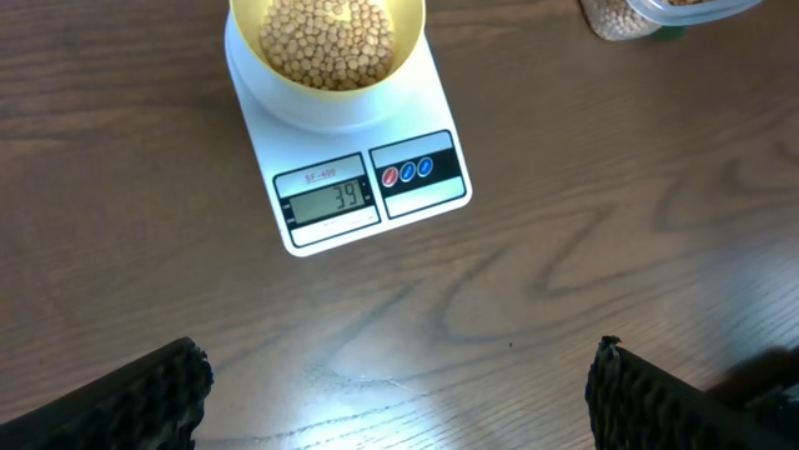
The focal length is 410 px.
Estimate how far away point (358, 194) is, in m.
0.307
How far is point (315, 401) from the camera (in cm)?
30.3
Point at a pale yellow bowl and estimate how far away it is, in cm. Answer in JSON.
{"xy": [406, 35], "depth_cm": 28.0}
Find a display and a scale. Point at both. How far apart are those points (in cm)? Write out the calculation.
Display: at (315, 205), depth ≈ 29.9 cm
Scale: at (365, 179), depth ≈ 30.7 cm
Offset across the image ≈ 4.1 cm
Depth offset = 30.7 - 29.9 = 0.8 cm
Distance = √(offset across the image² + depth offset²) = √(4.1² + 0.8²) = 4.2 cm
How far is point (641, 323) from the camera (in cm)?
36.5
